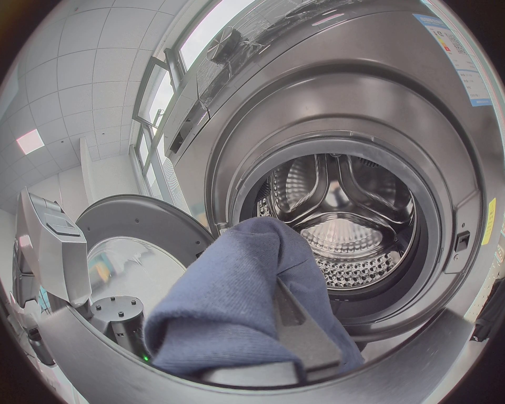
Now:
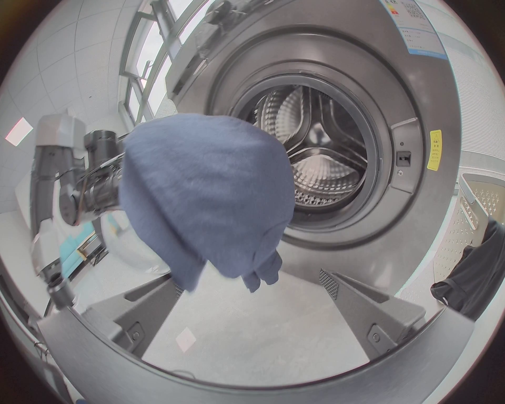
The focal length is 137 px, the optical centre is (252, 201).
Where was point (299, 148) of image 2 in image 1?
[314, 212]
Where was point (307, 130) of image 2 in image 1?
[323, 192]
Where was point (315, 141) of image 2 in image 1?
[334, 204]
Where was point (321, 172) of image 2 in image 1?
[342, 236]
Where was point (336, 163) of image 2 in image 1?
[358, 226]
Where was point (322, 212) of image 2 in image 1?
[356, 299]
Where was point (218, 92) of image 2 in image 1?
[224, 156]
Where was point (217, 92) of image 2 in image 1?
[222, 156]
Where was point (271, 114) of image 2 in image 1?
[280, 175]
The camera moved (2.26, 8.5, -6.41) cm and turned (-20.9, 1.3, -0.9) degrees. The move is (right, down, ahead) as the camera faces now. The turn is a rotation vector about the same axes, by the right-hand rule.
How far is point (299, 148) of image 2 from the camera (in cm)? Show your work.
Same point in image 1: (314, 212)
Lens distortion: small
Without the rotation = (314, 212) rotated by (20.9, -1.3, 0.9) degrees = (313, 162)
Parallax in x = 313 - 299 = 14 px
Pixels from centre = 313 - 252 = 61 px
Depth = (focal length * move right - pixels from centre * move ahead) / parallax = (137 * 2.26 - 61 * (-6.41)) / 14 = (309.62 - (-391.01)) / 14 = 700.63 / 14 = 50.0 cm
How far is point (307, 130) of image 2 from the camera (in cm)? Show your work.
Same point in image 1: (323, 192)
Lens distortion: too large to triangulate
Depth ~ 42.0 cm
